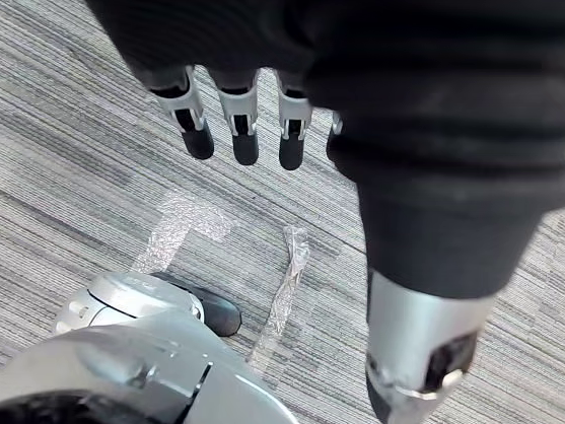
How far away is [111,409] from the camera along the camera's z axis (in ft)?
0.44

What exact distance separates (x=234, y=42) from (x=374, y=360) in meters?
0.09

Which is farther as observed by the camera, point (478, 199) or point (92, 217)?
point (92, 217)

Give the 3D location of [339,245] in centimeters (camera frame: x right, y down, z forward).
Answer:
(11.1, 6.7, 59.7)

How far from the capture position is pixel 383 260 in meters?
0.07

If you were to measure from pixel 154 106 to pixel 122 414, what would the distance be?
0.54 meters

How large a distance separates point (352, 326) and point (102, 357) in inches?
19.85

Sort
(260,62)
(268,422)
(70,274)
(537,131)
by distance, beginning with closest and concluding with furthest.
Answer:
(537,131) → (260,62) → (268,422) → (70,274)

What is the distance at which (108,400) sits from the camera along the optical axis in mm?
139

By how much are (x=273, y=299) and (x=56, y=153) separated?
0.45m

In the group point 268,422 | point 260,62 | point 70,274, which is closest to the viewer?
point 260,62

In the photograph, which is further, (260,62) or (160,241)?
(160,241)

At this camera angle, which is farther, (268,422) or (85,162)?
(85,162)

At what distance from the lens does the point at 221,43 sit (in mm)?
65

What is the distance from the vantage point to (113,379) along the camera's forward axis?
0.15m

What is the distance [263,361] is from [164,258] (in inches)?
10.19

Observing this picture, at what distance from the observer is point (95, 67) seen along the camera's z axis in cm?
55.5

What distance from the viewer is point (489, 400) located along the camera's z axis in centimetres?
60.9

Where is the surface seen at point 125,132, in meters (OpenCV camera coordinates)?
(-0.279, -0.141, 0.553)

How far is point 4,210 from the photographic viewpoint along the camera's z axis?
0.51 m

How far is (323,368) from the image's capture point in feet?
1.87

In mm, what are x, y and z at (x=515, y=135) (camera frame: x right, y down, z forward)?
(37, -12, 48)

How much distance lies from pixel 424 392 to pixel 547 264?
792mm
